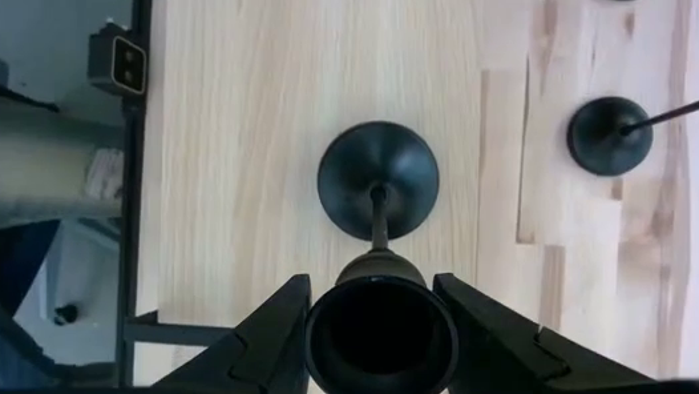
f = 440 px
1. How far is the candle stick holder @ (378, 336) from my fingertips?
Around 0.5in.
